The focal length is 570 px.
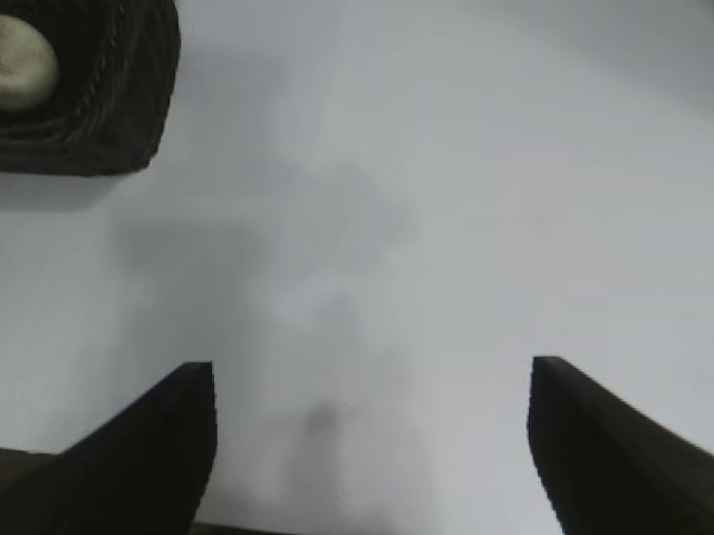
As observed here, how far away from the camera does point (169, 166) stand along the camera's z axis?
42.6 centimetres

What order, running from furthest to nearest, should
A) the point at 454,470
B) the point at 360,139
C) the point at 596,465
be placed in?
the point at 360,139 → the point at 454,470 → the point at 596,465

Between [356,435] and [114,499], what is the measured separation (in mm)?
282

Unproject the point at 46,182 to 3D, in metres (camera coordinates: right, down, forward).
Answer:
(-0.226, -0.053, 0.416)

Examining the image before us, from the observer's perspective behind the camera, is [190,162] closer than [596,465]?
No

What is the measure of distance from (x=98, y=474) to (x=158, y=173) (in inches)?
14.73

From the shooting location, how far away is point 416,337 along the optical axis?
385 mm

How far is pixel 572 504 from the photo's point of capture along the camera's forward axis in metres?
0.102

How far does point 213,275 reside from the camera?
0.392 m

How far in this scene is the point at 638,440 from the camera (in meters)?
0.085

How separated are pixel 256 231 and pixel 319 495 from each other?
18.4 cm

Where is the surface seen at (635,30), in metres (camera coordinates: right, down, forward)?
(0.257, -0.210, 0.540)

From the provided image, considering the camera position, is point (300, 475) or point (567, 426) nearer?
point (567, 426)

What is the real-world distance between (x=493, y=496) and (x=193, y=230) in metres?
0.260

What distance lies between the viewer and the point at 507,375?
0.366m

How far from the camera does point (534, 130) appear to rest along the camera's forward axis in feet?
1.574

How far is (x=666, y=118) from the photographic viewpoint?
1.579ft

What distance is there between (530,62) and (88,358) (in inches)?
16.57

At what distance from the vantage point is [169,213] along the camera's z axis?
410 mm

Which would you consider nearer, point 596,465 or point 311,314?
point 596,465

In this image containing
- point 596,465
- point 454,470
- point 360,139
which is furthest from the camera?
point 360,139

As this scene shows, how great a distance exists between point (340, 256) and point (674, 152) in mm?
283

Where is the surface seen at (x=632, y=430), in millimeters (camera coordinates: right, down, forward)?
(41, 27, 88)
